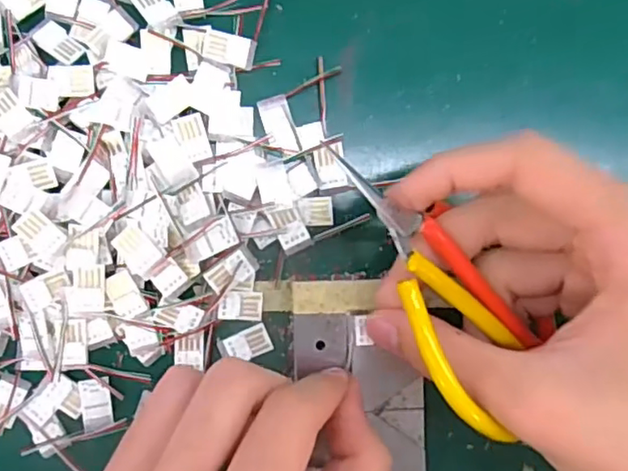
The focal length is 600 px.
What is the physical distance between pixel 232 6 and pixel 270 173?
2.71 inches

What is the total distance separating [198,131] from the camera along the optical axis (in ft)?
0.744

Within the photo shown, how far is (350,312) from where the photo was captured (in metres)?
0.233

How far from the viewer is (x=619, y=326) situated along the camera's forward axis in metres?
0.176

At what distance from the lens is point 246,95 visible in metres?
0.235

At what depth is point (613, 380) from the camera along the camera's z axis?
0.176 metres

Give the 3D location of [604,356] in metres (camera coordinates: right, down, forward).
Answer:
(0.079, 0.033, 0.177)

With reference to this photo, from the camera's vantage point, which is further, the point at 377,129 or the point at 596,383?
the point at 377,129

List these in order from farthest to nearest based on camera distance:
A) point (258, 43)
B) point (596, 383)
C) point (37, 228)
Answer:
point (258, 43) → point (37, 228) → point (596, 383)

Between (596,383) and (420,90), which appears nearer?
(596,383)

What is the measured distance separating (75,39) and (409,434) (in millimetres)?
201

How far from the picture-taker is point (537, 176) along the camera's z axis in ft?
0.600

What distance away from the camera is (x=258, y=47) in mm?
237

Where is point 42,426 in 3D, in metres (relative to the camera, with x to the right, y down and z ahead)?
(-0.105, 0.074, 0.225)

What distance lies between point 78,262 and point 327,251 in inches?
3.76

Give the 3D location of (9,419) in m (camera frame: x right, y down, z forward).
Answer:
(-0.118, 0.072, 0.224)

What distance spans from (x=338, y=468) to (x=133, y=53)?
168 mm

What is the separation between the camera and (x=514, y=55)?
250 mm

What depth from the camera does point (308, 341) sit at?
232 mm

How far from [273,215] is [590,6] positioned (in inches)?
5.89

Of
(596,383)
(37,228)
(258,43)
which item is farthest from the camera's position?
(258,43)

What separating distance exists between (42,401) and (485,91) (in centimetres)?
21.2

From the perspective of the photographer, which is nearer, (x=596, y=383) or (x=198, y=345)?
(x=596, y=383)
